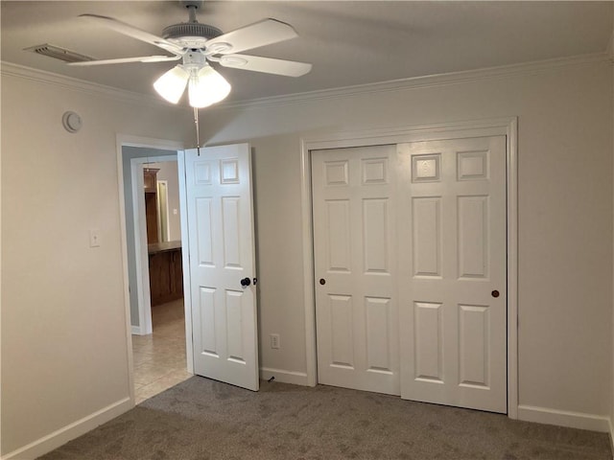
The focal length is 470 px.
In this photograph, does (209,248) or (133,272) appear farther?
(133,272)

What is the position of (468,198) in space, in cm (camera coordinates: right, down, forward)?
(113, -22, 330)

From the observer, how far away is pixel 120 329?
3.50 m

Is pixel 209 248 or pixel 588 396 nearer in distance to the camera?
pixel 588 396

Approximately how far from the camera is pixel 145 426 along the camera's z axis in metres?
3.29

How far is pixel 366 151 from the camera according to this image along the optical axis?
364cm

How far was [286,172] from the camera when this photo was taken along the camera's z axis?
152 inches

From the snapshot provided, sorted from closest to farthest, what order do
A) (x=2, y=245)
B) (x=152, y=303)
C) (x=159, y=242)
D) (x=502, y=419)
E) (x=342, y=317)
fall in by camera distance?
1. (x=2, y=245)
2. (x=502, y=419)
3. (x=342, y=317)
4. (x=152, y=303)
5. (x=159, y=242)

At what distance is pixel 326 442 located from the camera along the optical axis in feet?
9.89

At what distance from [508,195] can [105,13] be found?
259cm

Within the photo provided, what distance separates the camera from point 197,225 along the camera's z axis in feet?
13.4

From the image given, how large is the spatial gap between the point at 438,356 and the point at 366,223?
3.70 ft

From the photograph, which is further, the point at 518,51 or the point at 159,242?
the point at 159,242

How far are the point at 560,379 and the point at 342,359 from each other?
1567 mm

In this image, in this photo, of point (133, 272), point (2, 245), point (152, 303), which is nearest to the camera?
point (2, 245)

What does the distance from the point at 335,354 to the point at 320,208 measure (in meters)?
1.20

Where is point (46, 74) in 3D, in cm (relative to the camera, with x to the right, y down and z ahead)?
(-161, -96, 292)

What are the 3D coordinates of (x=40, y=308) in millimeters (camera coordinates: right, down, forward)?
(-1659, 487, 2943)

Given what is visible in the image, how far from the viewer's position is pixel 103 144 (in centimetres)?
336

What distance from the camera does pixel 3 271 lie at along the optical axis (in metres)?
2.73

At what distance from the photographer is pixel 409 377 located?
3580mm

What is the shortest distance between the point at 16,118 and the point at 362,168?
232 cm

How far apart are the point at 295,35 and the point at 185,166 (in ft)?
8.45
